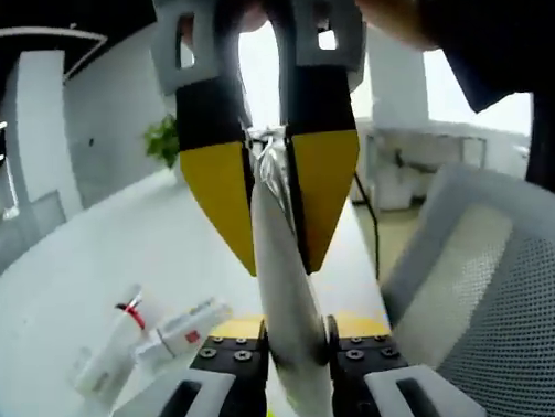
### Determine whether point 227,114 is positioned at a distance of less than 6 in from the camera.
Yes.

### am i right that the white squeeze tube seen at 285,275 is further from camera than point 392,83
No.

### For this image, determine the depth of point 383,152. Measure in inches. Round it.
Its depth is about 70 in.

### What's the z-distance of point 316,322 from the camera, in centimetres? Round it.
The depth is 8 cm.

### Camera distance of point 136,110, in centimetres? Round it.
About 210 cm.

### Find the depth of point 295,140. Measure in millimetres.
Roughly 66 mm.

